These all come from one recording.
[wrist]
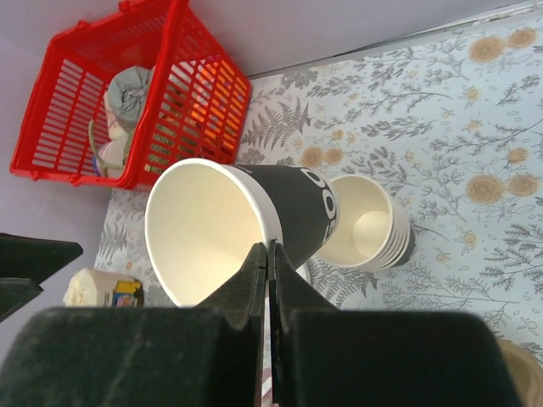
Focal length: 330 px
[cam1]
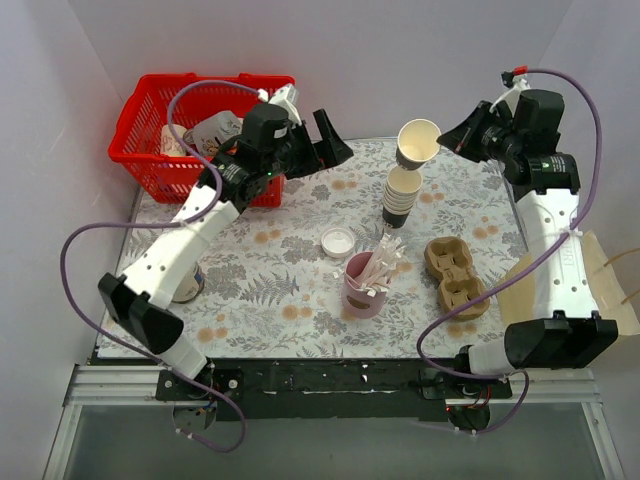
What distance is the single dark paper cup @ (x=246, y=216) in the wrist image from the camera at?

22.1 centimeters

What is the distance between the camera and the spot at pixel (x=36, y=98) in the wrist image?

70.7 centimeters

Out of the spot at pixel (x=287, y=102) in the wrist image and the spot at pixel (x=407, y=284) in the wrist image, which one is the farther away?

the spot at pixel (x=287, y=102) in the wrist image

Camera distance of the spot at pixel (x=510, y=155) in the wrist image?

41.7 centimeters

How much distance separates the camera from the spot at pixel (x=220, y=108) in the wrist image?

63.0 centimeters

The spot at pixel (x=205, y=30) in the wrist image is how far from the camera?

55.0 centimeters

